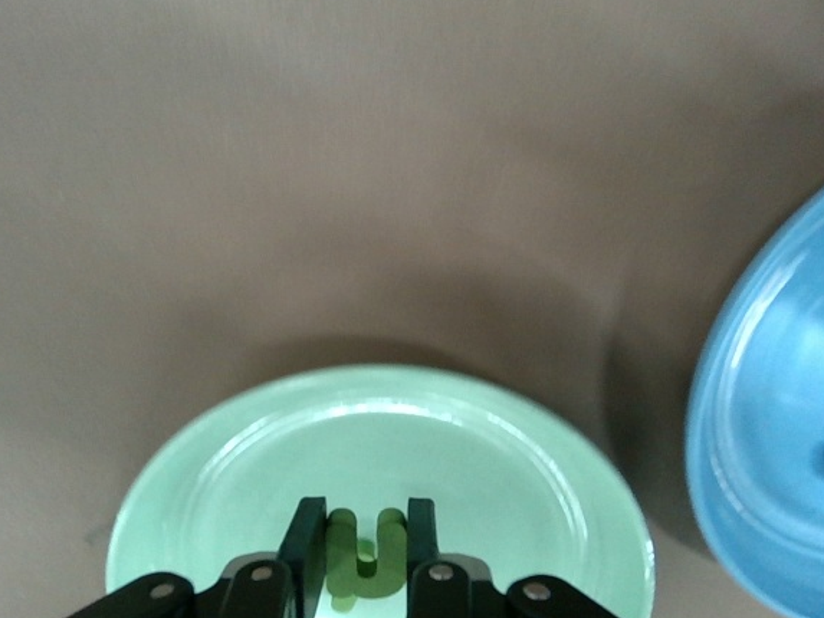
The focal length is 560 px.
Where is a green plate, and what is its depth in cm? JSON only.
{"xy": [371, 439], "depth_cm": 20.0}
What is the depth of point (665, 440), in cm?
21.0
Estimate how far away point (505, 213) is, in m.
0.18
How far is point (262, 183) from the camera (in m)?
0.18
